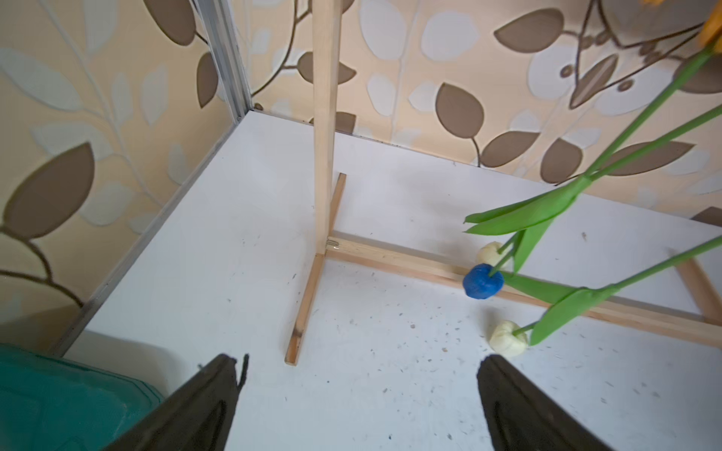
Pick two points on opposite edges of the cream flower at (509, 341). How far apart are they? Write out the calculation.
Physical size ≈ 4.1 cm
Opposite edges: (496, 328), (521, 353)
Apparent size = √((521 - 496)² + (353 - 328)²) = 35 px
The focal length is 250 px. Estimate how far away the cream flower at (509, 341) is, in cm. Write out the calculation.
Depth = focal length × physical size / apparent size = 250 × 4.1 / 35 = 29.3 cm
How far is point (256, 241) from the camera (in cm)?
36.4
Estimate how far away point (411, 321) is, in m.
0.328
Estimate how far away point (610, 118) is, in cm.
41.3
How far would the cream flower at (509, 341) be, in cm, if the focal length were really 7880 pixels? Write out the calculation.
Depth = focal length × physical size / apparent size = 7880 × 4.1 / 35 = 923.1 cm
